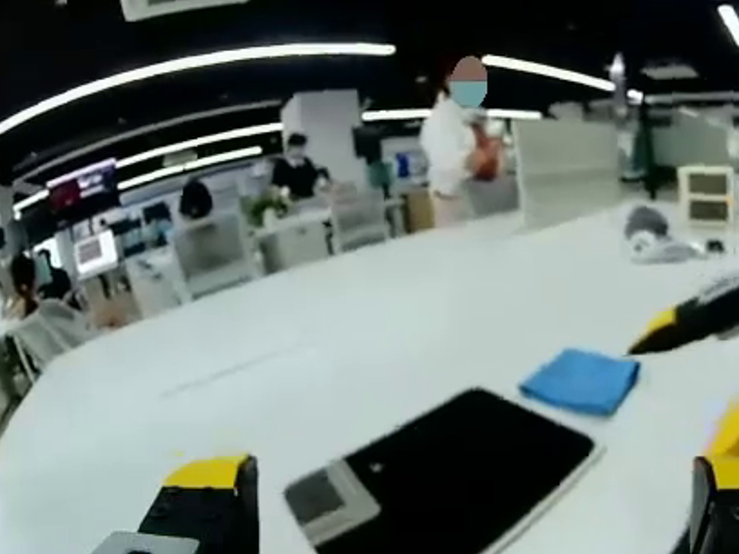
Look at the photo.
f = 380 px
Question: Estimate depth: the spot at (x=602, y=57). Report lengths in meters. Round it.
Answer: 4.14 m.

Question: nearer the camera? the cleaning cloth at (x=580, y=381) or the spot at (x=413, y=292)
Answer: The cleaning cloth at (x=580, y=381).

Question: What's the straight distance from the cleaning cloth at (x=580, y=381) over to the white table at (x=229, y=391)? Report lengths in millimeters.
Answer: 450 mm.

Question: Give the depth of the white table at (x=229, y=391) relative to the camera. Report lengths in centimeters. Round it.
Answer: 50 cm.

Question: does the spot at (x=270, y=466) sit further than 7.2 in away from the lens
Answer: Yes.

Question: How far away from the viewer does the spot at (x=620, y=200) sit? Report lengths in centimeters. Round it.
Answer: 136 cm.

